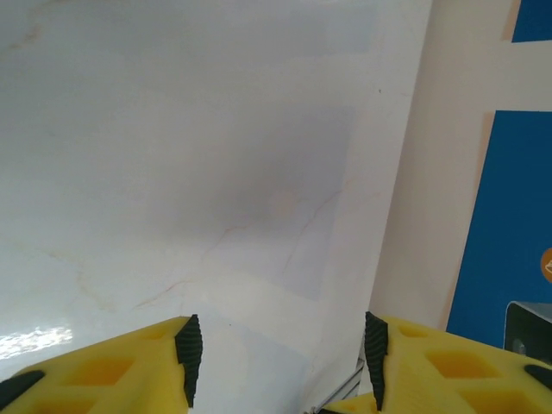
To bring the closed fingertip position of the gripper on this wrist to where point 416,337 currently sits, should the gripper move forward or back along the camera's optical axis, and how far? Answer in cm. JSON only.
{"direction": "back", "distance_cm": 1.8}

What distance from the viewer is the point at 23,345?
15.9 cm

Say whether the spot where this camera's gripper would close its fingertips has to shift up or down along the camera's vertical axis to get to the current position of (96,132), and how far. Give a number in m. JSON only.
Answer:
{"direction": "up", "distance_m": 0.071}

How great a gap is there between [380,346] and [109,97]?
16.6 centimetres

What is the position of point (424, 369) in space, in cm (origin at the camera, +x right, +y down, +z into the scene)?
(2.7, 3.1, 6.2)

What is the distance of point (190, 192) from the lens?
0.736 feet

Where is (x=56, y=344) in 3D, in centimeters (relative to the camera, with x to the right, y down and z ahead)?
(-11.2, 7.1, 17.1)

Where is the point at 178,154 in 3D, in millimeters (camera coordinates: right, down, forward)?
(-61, -31, 210)

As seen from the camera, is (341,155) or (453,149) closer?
(341,155)

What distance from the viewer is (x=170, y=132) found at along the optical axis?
20.2cm

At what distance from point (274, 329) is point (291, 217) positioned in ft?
0.385

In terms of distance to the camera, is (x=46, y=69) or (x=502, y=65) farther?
(x=502, y=65)

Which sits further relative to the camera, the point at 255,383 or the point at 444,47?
the point at 444,47

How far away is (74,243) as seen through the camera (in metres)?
0.169

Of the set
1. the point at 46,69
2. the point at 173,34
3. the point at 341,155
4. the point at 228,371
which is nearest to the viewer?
the point at 46,69

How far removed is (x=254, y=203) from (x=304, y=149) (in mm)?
85

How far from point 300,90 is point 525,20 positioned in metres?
0.489

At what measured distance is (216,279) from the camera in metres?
0.262

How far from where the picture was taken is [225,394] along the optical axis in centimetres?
30.1

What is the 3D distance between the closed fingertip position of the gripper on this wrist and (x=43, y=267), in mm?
130

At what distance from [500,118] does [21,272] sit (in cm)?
65.2

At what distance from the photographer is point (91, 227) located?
0.175 metres

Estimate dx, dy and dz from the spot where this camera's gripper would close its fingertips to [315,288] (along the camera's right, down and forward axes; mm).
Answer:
(45, 66, 317)

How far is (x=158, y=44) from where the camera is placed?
0.608 ft

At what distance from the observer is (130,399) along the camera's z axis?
55mm

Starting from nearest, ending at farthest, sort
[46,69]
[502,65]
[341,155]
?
[46,69]
[341,155]
[502,65]

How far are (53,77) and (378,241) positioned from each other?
525mm
